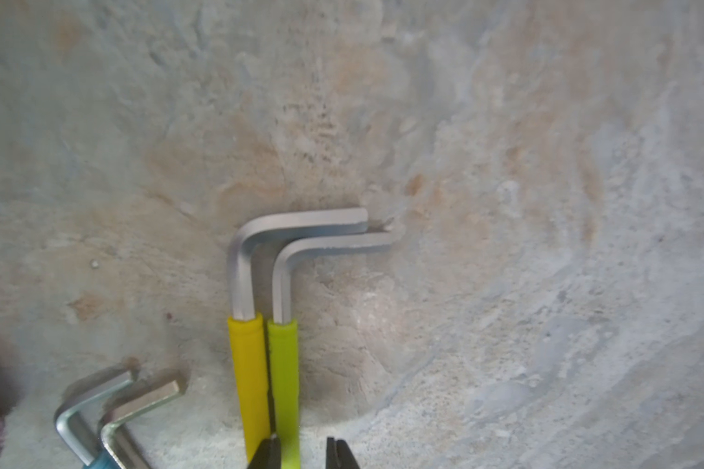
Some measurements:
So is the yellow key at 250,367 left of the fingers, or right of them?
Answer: Left.
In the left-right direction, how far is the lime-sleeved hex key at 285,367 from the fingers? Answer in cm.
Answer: 0.6 centimetres left.
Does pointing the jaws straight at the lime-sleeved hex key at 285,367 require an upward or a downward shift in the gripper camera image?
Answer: Up.
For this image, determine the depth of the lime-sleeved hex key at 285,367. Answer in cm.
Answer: ~8.6 centimetres.
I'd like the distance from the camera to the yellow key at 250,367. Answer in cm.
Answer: ~8.4 centimetres.
